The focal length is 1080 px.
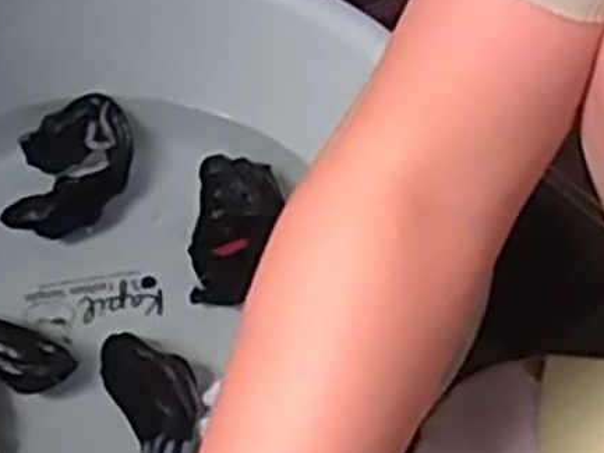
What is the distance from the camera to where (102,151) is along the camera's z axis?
2.188 feet

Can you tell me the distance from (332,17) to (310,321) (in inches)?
14.40

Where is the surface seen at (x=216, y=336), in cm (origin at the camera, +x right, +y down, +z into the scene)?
(-4.7, 6.1, 59.9)

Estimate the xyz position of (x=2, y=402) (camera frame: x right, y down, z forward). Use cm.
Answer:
(-15.7, 9.2, 55.3)

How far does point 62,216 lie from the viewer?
2.065 ft

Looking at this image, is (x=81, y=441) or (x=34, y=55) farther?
(x=34, y=55)

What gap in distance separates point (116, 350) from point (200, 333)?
51 millimetres

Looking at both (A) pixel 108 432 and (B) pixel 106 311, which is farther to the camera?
(B) pixel 106 311

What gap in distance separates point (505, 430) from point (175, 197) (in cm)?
23.8

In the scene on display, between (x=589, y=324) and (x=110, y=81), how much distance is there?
33.5cm

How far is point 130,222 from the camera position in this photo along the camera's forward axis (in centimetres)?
65.1

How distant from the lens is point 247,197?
0.640m

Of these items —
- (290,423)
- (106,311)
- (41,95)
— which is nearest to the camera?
(290,423)

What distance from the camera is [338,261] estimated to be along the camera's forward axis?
329 mm

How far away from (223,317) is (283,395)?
28.0 cm

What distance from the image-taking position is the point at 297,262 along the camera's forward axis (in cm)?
33.1

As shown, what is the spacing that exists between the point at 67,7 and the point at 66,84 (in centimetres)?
5.2

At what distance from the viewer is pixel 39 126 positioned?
2.208 feet

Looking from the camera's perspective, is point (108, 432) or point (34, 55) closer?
point (108, 432)

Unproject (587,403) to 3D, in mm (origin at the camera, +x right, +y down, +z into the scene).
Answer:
(145, 91, 571)

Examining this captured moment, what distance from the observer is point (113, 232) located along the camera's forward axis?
646 mm

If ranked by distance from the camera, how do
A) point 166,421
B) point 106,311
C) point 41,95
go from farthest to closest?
1. point 41,95
2. point 106,311
3. point 166,421

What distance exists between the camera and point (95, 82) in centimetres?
69.3
